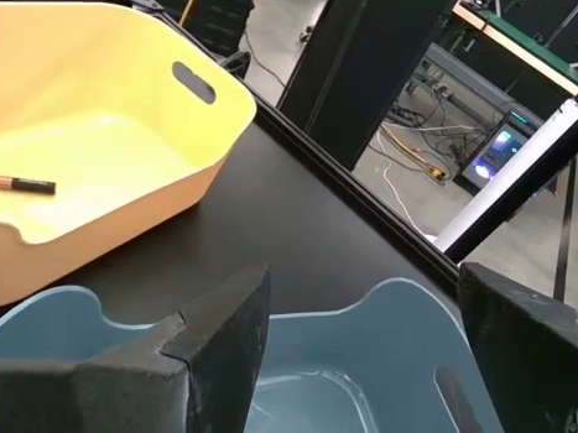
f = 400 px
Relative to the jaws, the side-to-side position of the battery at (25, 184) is eleven inches left.
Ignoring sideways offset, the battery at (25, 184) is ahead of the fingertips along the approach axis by nine inches.
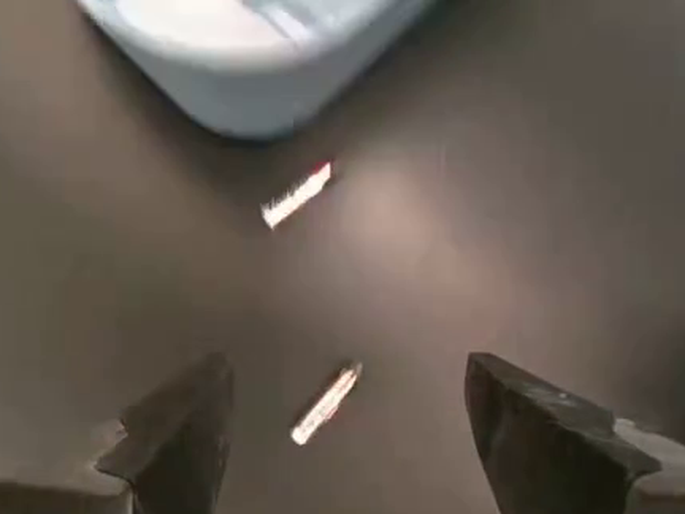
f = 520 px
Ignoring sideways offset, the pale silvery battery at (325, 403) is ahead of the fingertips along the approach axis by five inches.
